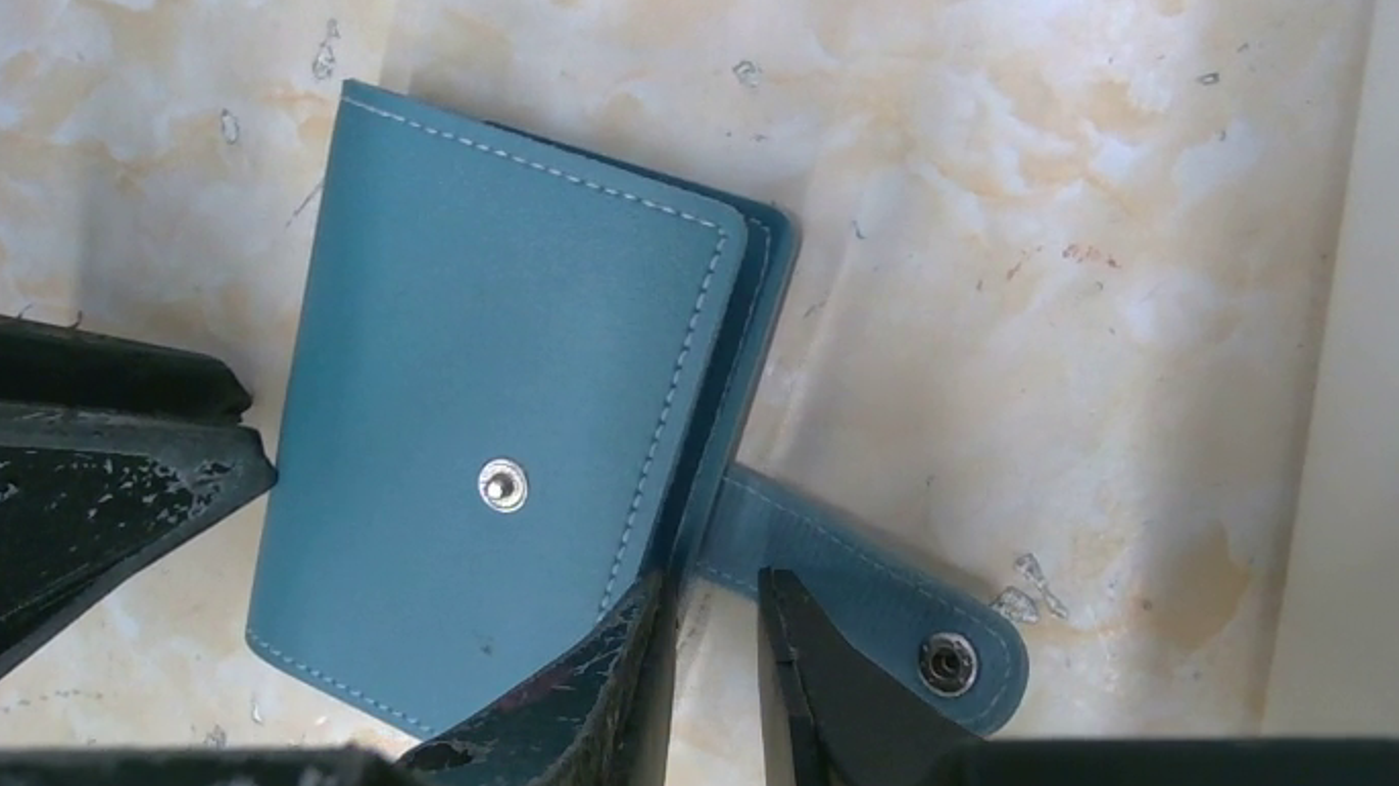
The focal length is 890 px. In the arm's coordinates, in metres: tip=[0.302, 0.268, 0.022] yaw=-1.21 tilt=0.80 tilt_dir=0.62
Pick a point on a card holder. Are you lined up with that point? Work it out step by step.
Card holder: at (546, 292)
Going straight down, the gripper lands at: (726, 577)
Offset right in the image ≈ -0.024 m
Offset up in the image ≈ 0.047 m
Image right, in the arm's axes = (cos(yaw), sin(yaw)) = (cos(-1.21), sin(-1.21)) = (0.353, -0.936)
Image up, in the arm's axes = (-sin(yaw), cos(yaw)) = (0.936, 0.353)
Move = offset right × image right + offset up × image up = -0.024 × (0.353, -0.936) + 0.047 × (0.936, 0.353) = (0.036, 0.039) m
Target = tip + move = (0.302, 0.268) + (0.036, 0.039) = (0.338, 0.307) m
Distance to move = √(0.036² + 0.039²) = 0.053 m
Lined up (within 0.02 m)? 0.053 ≥ 0.02, so no
